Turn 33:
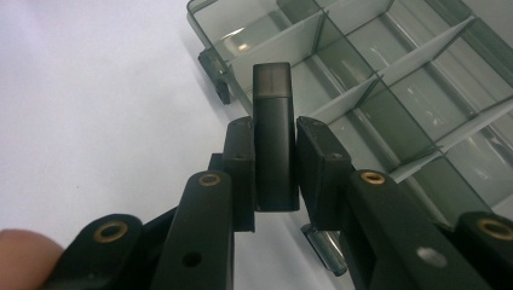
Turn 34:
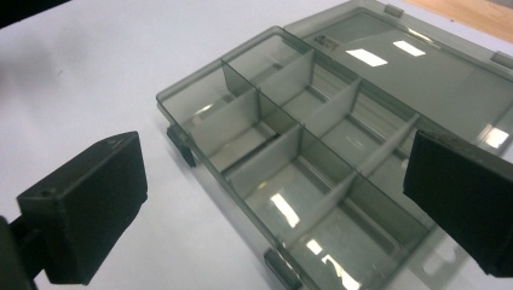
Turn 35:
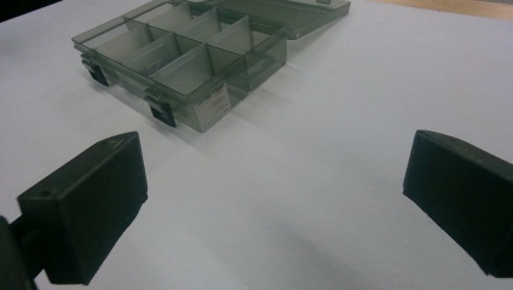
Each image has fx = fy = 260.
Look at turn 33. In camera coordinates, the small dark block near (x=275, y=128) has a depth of 10 centimeters.
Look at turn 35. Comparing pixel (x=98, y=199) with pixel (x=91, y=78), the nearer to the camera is pixel (x=98, y=199).
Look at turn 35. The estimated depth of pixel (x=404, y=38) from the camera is 28 centimeters.
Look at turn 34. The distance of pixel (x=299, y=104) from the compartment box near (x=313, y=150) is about 7 centimeters.
